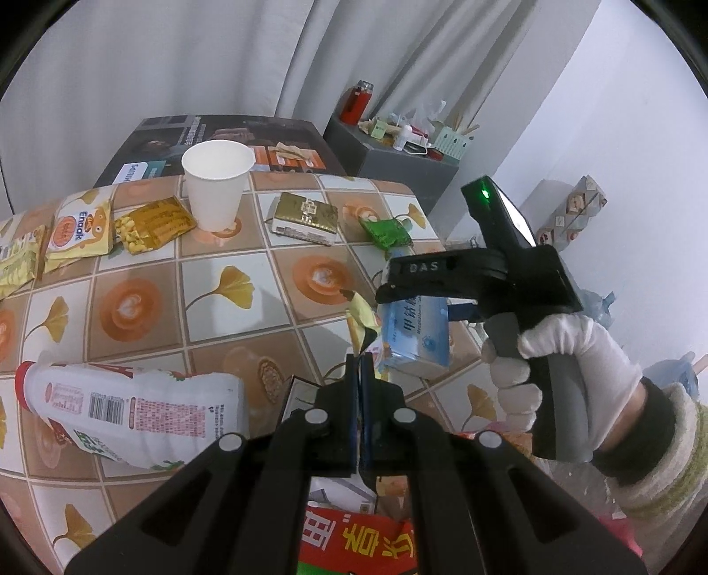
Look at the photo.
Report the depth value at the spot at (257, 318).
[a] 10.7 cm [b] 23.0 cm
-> b
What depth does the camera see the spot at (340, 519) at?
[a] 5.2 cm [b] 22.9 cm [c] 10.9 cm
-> c
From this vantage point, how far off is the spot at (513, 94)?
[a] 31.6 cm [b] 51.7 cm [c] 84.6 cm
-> c
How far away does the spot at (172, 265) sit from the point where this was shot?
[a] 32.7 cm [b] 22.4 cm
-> b
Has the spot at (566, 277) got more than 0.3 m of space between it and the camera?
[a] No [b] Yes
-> a
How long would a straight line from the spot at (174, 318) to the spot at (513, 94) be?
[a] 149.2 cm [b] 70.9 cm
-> a
